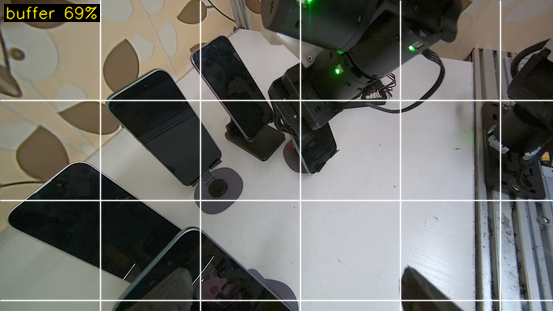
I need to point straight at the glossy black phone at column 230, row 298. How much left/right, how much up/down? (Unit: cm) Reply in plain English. To center the glossy black phone at column 230, row 298 on the tool axis, the gripper moves 5.5 cm left and 9.0 cm down.
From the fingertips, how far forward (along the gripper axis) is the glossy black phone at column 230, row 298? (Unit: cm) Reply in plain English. Only counting the approach direction, the glossy black phone at column 230, row 298 is forward of the fingertip plane by 4.9 cm.
